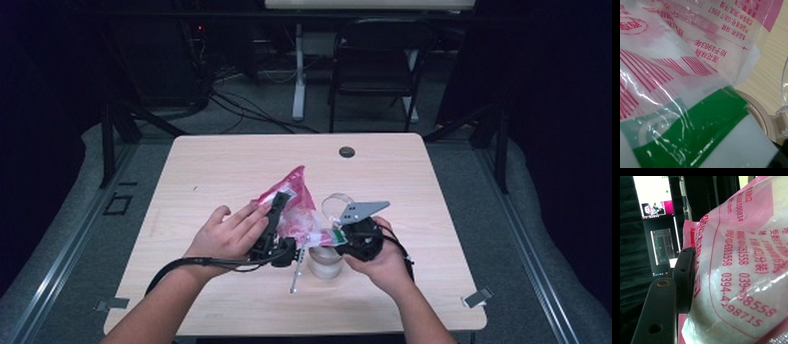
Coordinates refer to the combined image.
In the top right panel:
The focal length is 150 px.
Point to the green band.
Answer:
(697, 133)

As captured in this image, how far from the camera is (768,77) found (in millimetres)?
265

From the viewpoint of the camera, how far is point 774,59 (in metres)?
0.288

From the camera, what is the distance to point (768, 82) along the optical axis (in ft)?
0.849

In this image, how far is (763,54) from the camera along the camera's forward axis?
0.296m

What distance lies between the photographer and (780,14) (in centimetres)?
37.0

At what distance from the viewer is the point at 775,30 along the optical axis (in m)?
0.335

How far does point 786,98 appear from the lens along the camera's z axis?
0.791 feet
